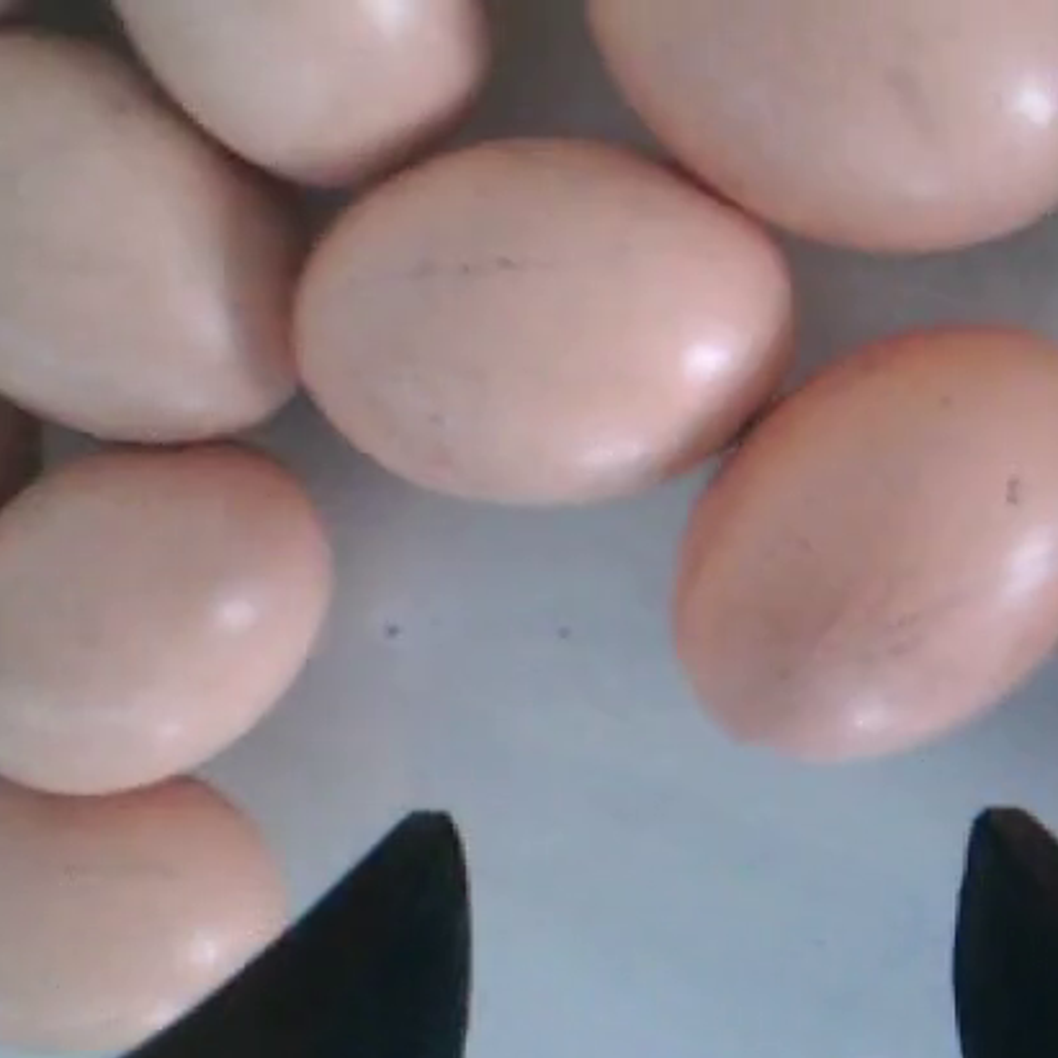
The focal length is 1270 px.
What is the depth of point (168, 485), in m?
0.16
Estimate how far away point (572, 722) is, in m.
0.19
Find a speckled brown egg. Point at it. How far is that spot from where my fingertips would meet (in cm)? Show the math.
Where the fingertips would meet: pixel (708, 900), depth ≈ 12.0 cm
Speckled brown egg: pixel (63, 925), depth ≈ 17.2 cm
Forward = object depth − fingertip depth = 17.2 − 12.0 = 5.2 cm
Right of the fingertips ≈ -8.7 cm
Down from the fingertips ≈ 1.7 cm
Distance = √(forward² + right² + down²) = √(5.2² + (-8.7)² + 1.7²) = 10.3 cm
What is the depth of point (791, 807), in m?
0.19
